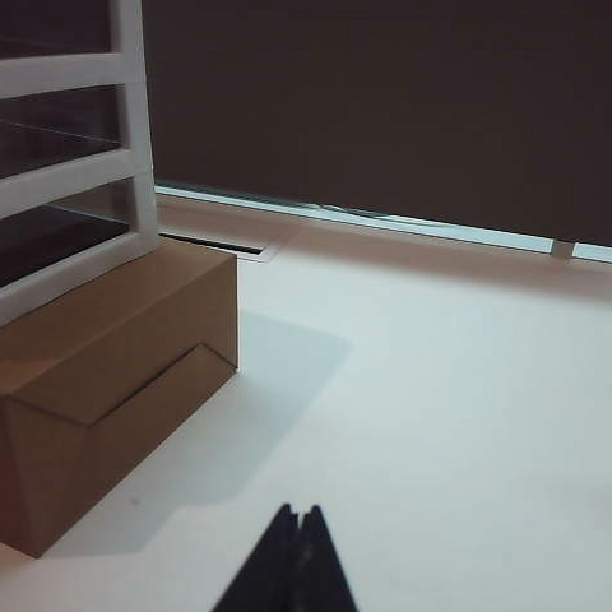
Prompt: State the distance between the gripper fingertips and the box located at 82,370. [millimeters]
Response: Roughly 209 millimeters.

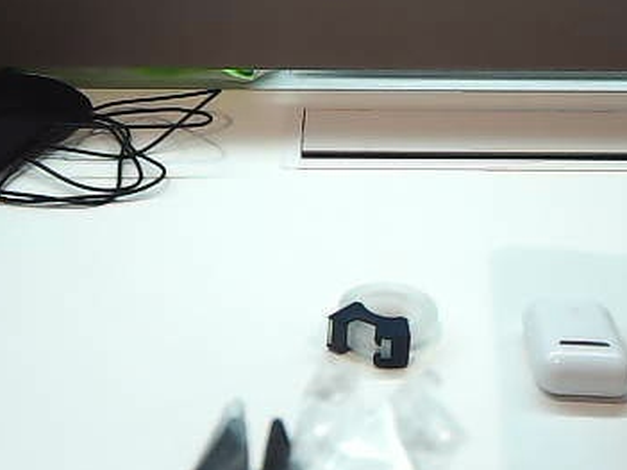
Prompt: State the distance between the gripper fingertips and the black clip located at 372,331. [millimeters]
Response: Roughly 294 millimeters.

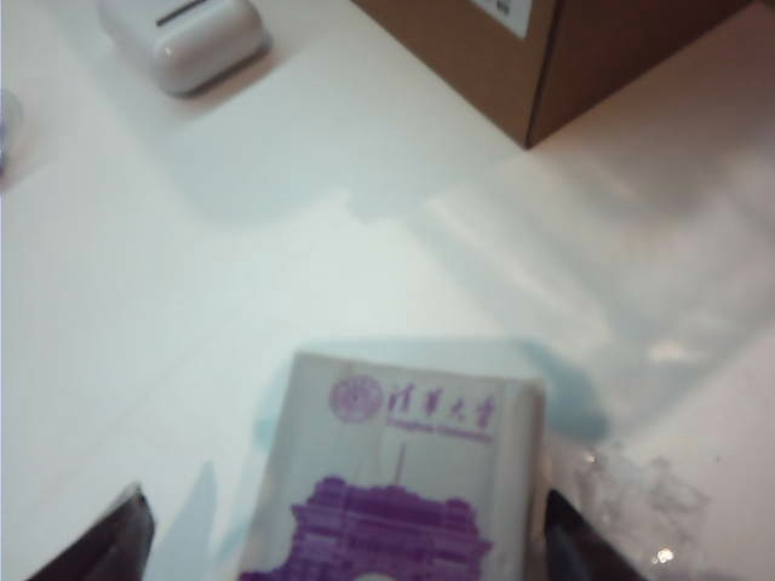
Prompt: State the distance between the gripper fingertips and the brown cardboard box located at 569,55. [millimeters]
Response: Roughly 127 millimeters.

